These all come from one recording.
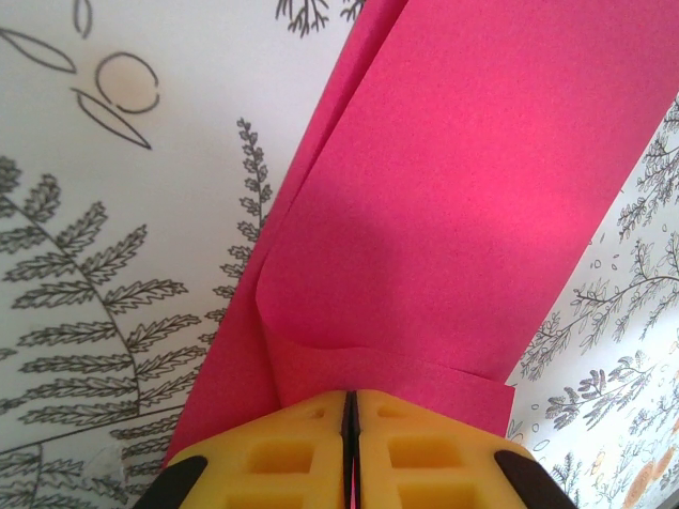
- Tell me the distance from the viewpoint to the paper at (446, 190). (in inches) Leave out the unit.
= 4
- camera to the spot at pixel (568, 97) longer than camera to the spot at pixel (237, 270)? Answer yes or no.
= yes
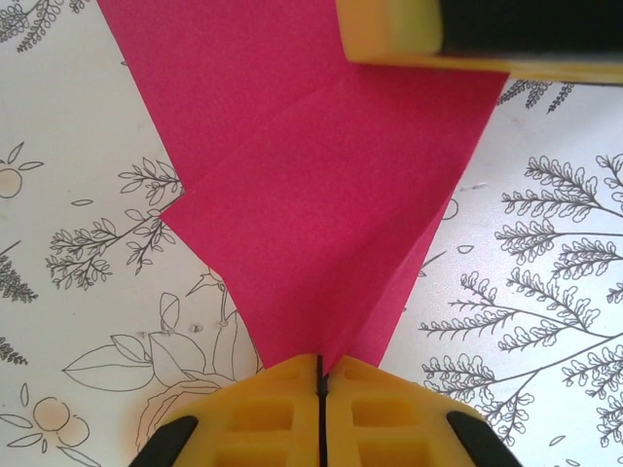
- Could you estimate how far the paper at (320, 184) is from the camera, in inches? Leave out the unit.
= 4
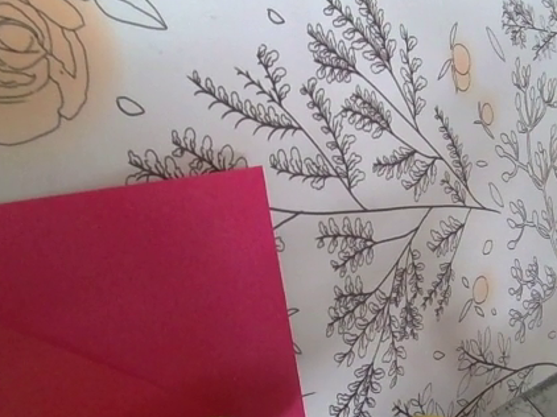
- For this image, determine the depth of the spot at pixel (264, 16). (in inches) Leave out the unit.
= 4
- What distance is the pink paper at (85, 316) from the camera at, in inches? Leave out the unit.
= 3
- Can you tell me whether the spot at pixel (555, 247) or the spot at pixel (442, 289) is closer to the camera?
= spot at pixel (442, 289)
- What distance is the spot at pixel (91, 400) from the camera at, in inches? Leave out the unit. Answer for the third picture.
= 3
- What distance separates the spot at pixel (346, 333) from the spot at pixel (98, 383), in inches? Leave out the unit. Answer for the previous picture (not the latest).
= 3
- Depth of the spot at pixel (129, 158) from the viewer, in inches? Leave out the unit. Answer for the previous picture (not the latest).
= 4
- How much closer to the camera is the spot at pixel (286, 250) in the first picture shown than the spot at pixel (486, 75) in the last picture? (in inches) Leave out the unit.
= 3
